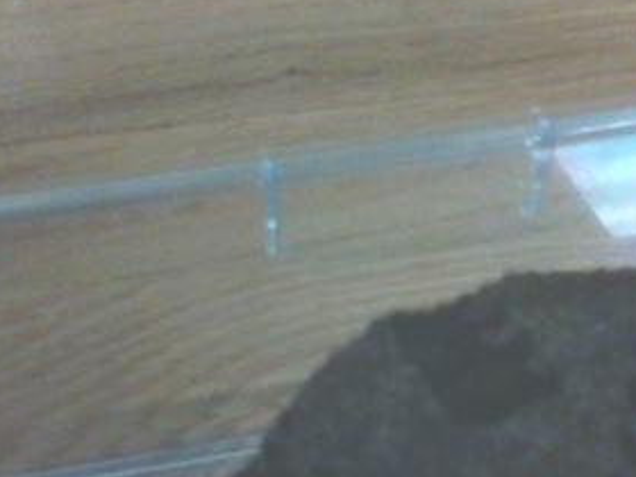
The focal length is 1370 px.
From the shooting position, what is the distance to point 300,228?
252 mm

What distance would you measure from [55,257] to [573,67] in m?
0.108

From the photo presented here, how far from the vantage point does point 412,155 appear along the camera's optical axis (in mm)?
261

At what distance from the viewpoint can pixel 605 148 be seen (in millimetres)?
265

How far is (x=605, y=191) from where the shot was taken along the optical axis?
0.260 meters

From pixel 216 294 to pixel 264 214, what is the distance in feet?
0.061

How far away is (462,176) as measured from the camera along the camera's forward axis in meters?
0.260

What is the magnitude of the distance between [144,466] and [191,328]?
27 mm

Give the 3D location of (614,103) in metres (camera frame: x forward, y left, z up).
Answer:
(0.270, -0.058, 0.026)

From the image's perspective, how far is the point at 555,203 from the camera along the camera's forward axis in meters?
0.259

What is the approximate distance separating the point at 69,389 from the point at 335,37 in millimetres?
89

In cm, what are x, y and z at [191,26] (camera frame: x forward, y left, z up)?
(27.3, 2.5, 4.2)

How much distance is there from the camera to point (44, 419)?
0.232m

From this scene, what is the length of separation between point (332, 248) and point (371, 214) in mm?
10

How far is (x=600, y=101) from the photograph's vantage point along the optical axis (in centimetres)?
27.0

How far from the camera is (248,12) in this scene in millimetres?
275

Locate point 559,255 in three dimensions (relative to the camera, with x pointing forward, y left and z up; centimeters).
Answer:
(25.3, -4.4, -0.3)
